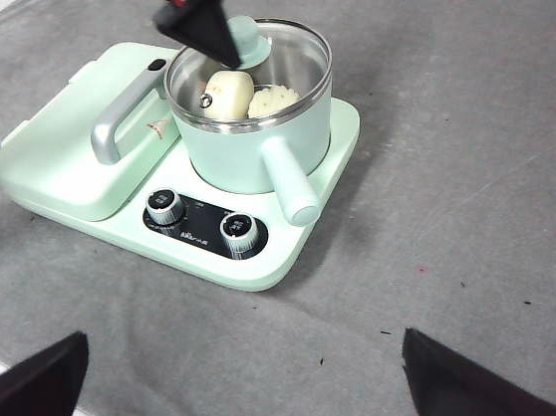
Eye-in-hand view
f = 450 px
Lateral offset, tool tip to the matt mint-green plastic-looking knob near <253, 47>?

right by 7mm

Give the along-axis distance from the fingertip plane to the matt mint-green plastic-looking knob near <253, 47>.

319mm

Check the wrist cam and decide if the hand goes up or down to aim at the matt mint-green plastic-looking knob near <253, 47>.

up

